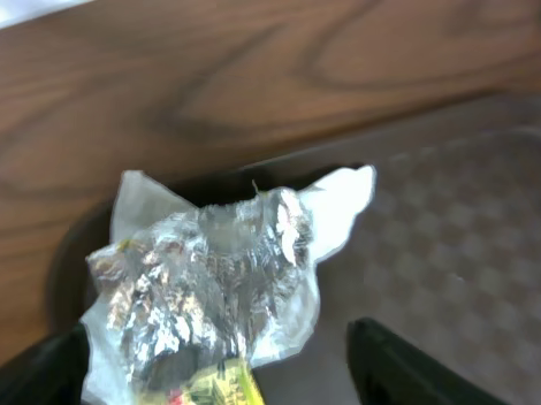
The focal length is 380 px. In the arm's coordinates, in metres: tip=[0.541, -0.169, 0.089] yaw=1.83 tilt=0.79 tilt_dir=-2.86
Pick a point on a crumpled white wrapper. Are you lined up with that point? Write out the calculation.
Crumpled white wrapper: pixel (205, 277)
Spot straight below the gripper: (220, 338)
Gap right in the picture ~ -0.006 m
Gap up in the picture ~ 0.024 m
Picture right, in the arm's axes = (cos(yaw), sin(yaw)) = (cos(1.83), sin(1.83)) = (-0.256, 0.967)
Picture up, in the arm's axes = (-sin(yaw), cos(yaw)) = (-0.967, -0.256)
Move = gap right * picture right + gap up * picture up = -0.006 * (-0.256, 0.967) + 0.024 * (-0.967, -0.256) = (-0.022, -0.012) m
Target = tip + move = (0.541, -0.169) + (-0.022, -0.012) = (0.519, -0.181) m
Distance to move = sqrt((-0.022)**2 + (-0.012)**2) = 0.025 m
Lined up (within 0.02 m)? 0.025 >= 0.02, so no
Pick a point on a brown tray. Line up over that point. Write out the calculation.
Brown tray: pixel (447, 230)
Spot straight below the gripper: (220, 338)
Gap right in the picture ~ 0.115 m
Gap up in the picture ~ 0.053 m
Picture right, in the arm's axes = (cos(yaw), sin(yaw)) = (cos(1.83), sin(1.83)) = (-0.256, 0.967)
Picture up, in the arm's axes = (-sin(yaw), cos(yaw)) = (-0.967, -0.256)
Move = gap right * picture right + gap up * picture up = 0.115 * (-0.256, 0.967) + 0.053 * (-0.967, -0.256) = (-0.081, 0.098) m
Target = tip + move = (0.541, -0.169) + (-0.081, 0.098) = (0.460, -0.071) m
Distance to move = sqrt((-0.081)**2 + 0.098**2) = 0.127 m
Already lined up (within 0.02 m)? 0.127 >= 0.02, so no
